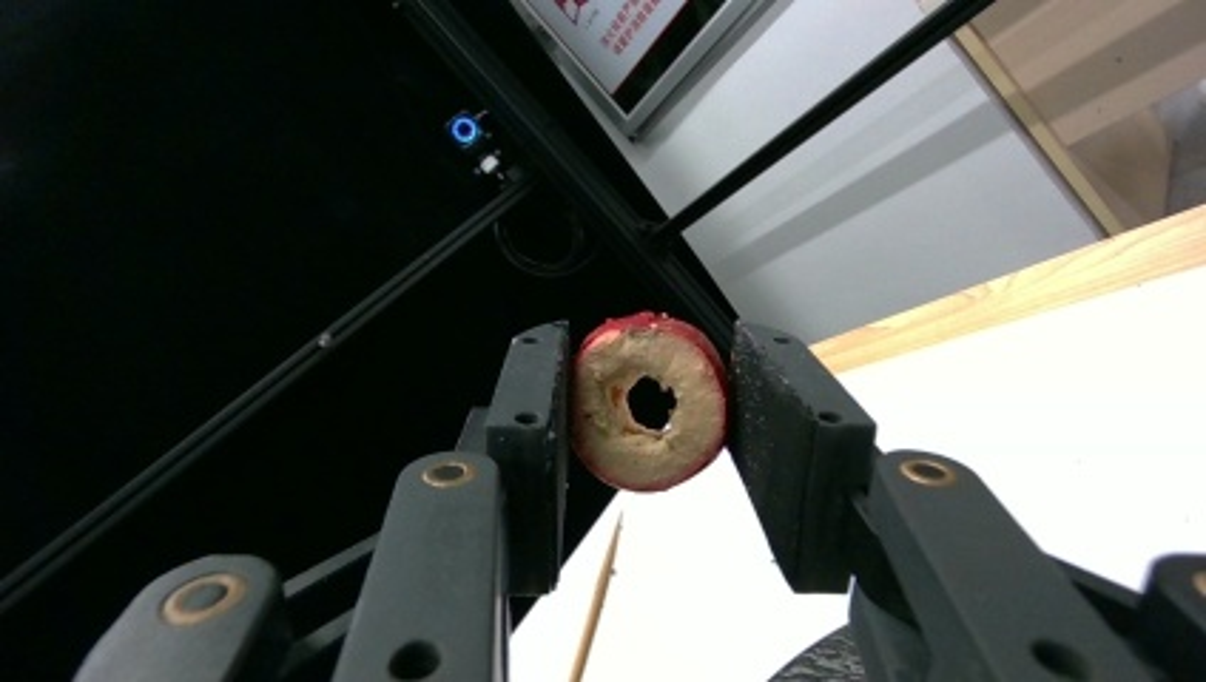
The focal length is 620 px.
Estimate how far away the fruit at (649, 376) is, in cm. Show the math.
True span ≈ 3.0 cm
Opposite edges: (649, 314), (649, 490)
Span in pixels = 490 - 314 = 176 px
Depth = focal length * true span / span in pixels = 620 * 3.0 / 176 = 10.6 cm
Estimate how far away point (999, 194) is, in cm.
125.3
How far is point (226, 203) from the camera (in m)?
1.20
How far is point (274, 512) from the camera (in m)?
1.12
